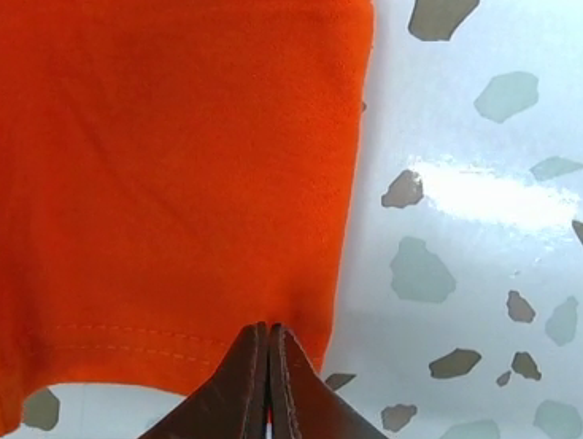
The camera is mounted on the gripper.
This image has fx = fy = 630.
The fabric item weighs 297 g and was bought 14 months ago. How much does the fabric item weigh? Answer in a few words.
297 g
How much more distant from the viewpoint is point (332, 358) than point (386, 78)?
It's 24 millimetres farther away.
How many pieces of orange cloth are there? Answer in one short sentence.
There is one piece of orange cloth.
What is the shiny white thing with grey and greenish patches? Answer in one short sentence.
It is a speckled, terrazzo-patterned surface.
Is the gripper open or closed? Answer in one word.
Closed
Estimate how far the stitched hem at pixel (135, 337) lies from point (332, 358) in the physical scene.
Straight line: 54 millimetres.
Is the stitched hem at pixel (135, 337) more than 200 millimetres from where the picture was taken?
nope
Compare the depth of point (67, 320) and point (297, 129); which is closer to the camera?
Point (297, 129) is nearer the lens.
